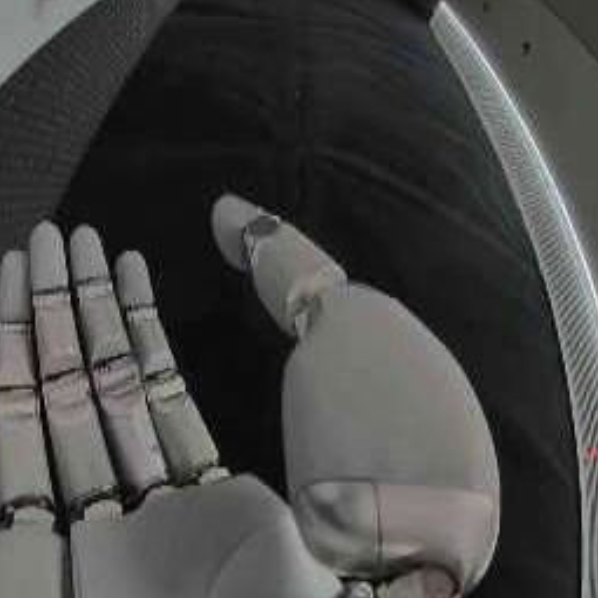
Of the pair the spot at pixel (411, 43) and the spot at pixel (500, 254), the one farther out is the spot at pixel (411, 43).
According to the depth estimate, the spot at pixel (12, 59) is 0.11 m from the camera.
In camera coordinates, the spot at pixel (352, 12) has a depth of 1.75 m.
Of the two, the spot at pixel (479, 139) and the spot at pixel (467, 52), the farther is the spot at pixel (467, 52).
